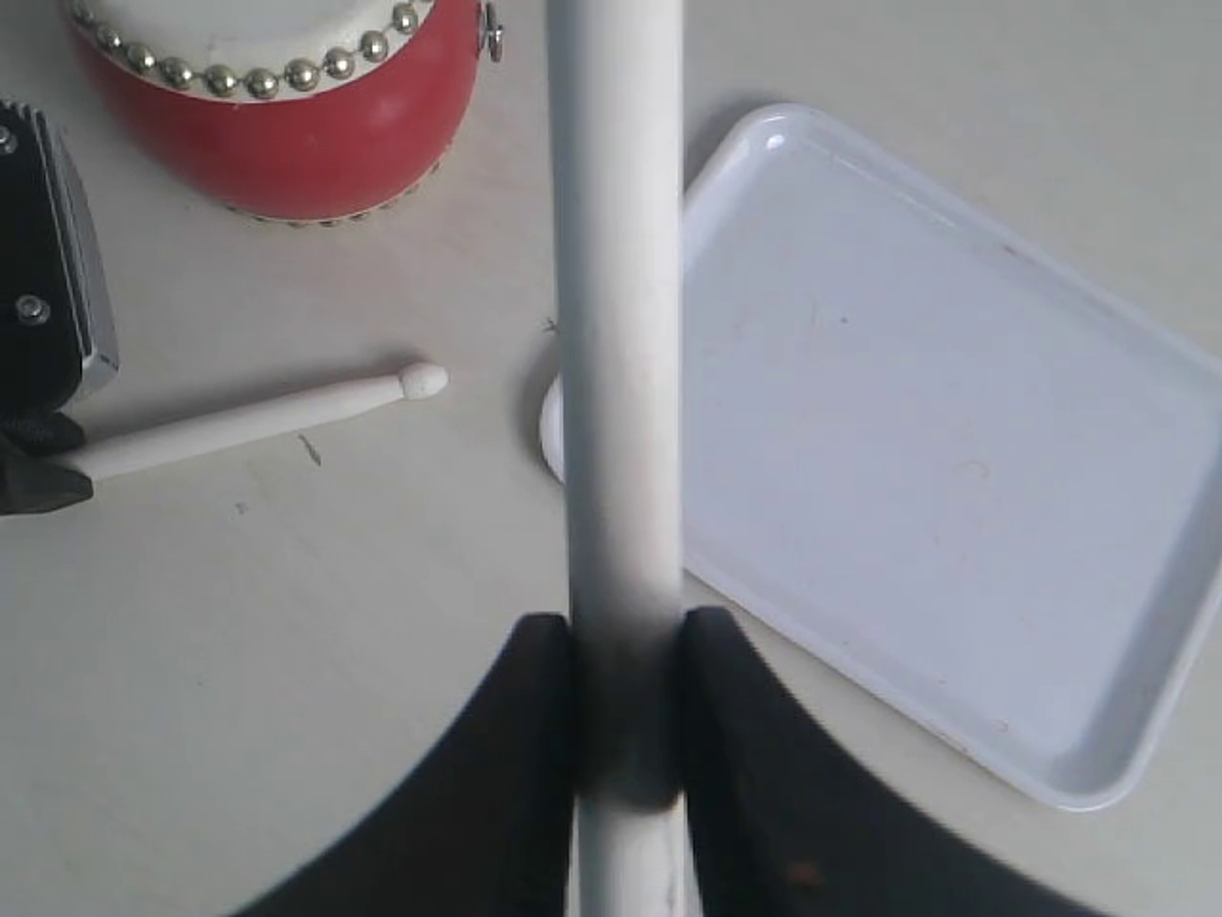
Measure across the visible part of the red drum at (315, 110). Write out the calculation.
True span ~ 11.5 cm
Edges: (115, 110), (464, 110)
Span in the image = 464 - 115 = 349 px
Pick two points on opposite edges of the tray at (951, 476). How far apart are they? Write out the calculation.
True span ~ 19.9 cm
Edges: (808, 650), (1054, 263)
Span in the image = sqrt((1054 - 808)**2 + (650 - 263)**2) = 459 px
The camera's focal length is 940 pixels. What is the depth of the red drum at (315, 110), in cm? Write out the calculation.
Distance from the camera = focal length * true span / span in the image = 940 * 11.5 / 349 = 31.0 cm
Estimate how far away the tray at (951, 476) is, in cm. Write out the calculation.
Distance from the camera = focal length * true span / span in the image = 940 * 19.9 / 459 = 40.8 cm
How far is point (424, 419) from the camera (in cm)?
36.8
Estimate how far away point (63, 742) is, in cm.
32.9
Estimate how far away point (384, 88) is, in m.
0.303
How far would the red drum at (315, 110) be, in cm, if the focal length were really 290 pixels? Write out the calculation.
Distance from the camera = focal length * true span / span in the image = 290 * 11.5 / 349 = 9.6 cm
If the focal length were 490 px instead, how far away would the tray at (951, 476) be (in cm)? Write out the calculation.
Distance from the camera = focal length * true span / span in the image = 490 * 19.9 / 459 = 21.2 cm
